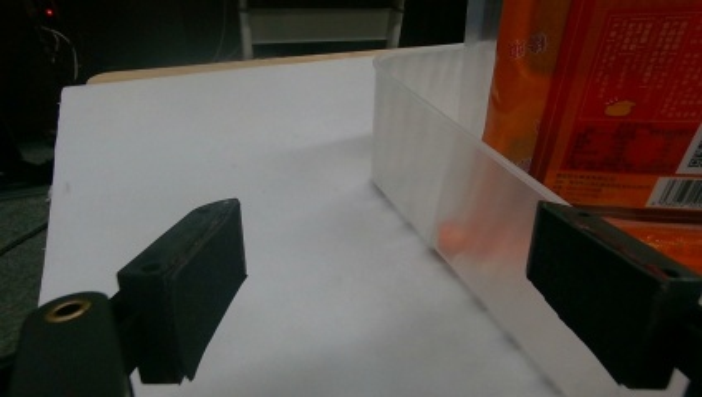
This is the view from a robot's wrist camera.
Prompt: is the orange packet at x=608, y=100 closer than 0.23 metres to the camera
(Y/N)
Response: Y

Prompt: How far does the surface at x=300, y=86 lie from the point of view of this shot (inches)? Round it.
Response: 15 inches

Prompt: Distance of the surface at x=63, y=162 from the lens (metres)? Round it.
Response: 0.26 metres

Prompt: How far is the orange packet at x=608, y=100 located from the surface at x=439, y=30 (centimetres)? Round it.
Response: 207 centimetres

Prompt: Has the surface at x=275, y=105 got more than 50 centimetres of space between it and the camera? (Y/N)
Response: N

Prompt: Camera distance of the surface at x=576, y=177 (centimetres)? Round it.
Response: 19 centimetres

